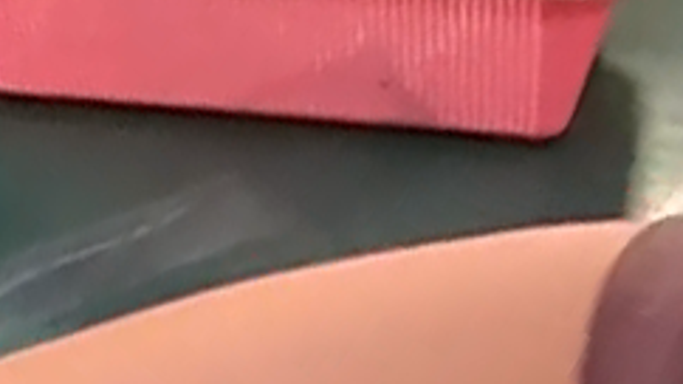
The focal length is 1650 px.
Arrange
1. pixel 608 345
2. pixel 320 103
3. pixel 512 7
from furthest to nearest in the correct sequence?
pixel 320 103 > pixel 512 7 > pixel 608 345

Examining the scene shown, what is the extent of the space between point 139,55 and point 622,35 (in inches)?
7.84

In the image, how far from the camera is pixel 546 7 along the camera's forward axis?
577mm

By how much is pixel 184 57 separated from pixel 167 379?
1.155 feet

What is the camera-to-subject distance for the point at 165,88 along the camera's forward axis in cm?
65.4

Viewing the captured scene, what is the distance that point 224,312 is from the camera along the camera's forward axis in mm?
306

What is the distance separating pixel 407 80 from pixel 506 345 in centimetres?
34.0

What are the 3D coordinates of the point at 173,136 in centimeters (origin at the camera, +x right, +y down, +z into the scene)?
(-6.8, -2.2, 66.3)

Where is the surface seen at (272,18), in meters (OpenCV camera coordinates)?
(-0.026, -0.064, 0.612)

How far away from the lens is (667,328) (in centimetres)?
28.1

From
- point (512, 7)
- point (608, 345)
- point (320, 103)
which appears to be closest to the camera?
point (608, 345)

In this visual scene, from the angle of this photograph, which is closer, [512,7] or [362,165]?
[512,7]

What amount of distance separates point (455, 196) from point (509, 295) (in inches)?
13.56

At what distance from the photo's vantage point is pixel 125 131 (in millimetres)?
665

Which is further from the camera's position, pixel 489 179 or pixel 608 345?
pixel 489 179

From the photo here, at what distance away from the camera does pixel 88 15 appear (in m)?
0.632

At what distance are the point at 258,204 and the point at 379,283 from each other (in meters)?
0.317

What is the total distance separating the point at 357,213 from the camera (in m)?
0.617

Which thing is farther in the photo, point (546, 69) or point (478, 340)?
point (546, 69)

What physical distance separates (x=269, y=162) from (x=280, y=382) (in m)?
0.350

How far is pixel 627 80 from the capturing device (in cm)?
67.6

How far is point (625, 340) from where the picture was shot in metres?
0.282

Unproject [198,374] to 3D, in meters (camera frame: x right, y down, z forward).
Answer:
(-0.026, 0.033, 0.298)
